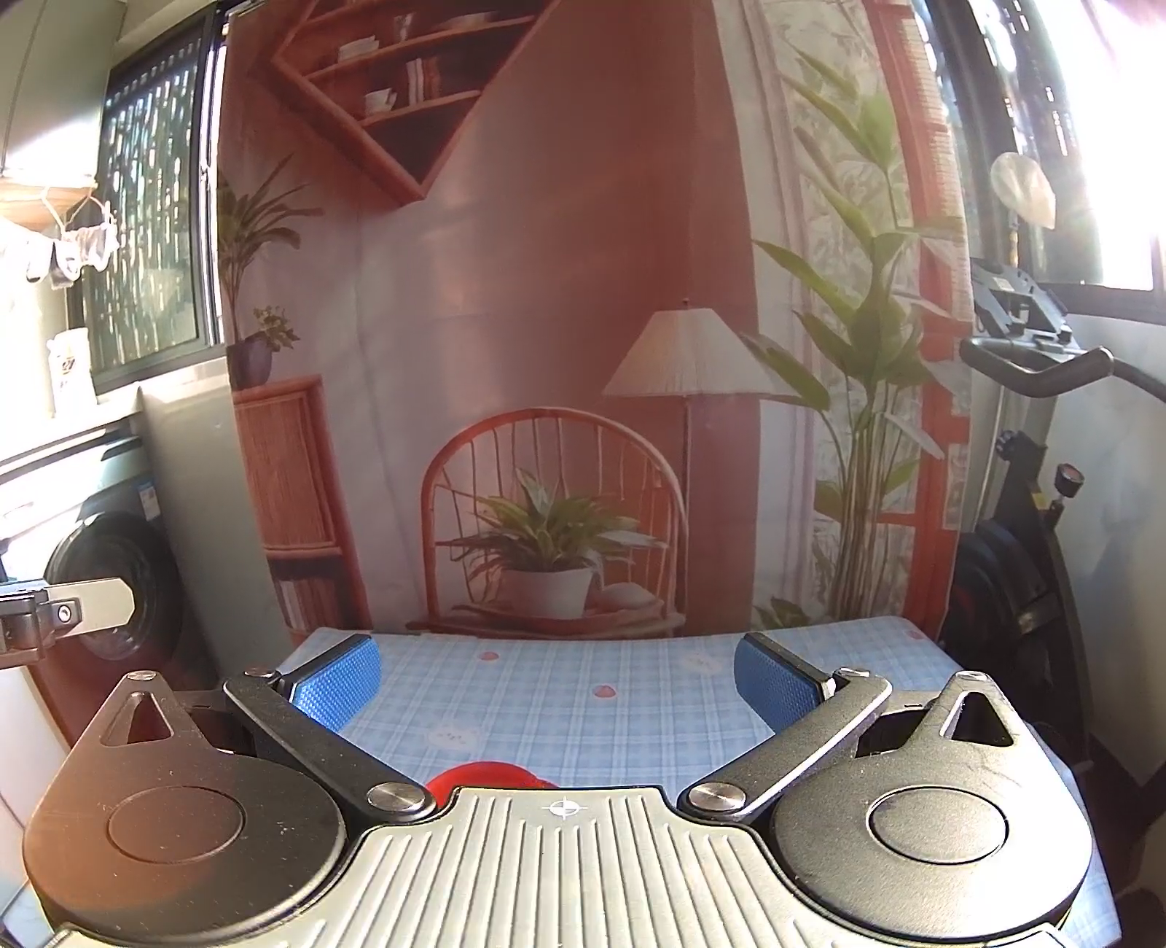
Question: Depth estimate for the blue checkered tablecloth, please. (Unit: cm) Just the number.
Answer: 59.2

